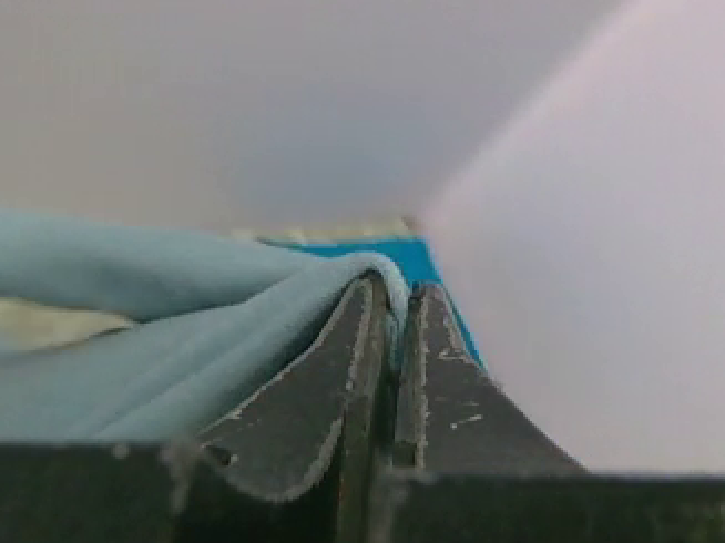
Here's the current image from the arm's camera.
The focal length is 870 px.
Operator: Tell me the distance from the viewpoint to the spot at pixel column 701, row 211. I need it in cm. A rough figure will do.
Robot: 81cm
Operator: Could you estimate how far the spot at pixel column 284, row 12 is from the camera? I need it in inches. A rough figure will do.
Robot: 25in
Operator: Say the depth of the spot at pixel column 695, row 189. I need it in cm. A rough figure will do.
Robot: 82cm
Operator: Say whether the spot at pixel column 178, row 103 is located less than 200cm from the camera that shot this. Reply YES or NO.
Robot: YES
